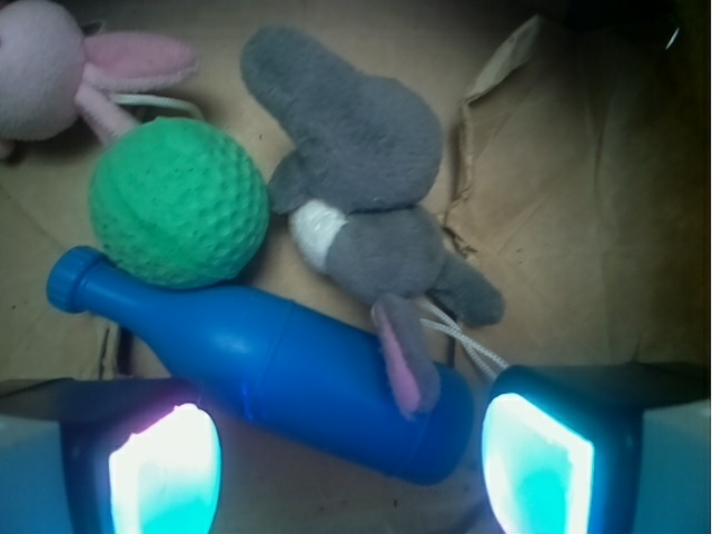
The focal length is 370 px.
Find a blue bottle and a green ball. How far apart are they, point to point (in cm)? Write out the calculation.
Blue bottle: pixel (278, 363), depth ≈ 8.4 cm
Green ball: pixel (179, 203), depth ≈ 7.6 cm
Offset across the image ≈ 4.0 cm
Depth offset = 8.4 − 7.6 = 0.8 cm
Distance = √(offset across the image² + depth offset²) = √(4.0² + 0.8²) = 4.1 cm
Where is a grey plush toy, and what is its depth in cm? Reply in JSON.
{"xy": [356, 166], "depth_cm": 8.3}
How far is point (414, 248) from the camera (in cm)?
8.8
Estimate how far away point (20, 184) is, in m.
0.104
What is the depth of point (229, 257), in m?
0.085
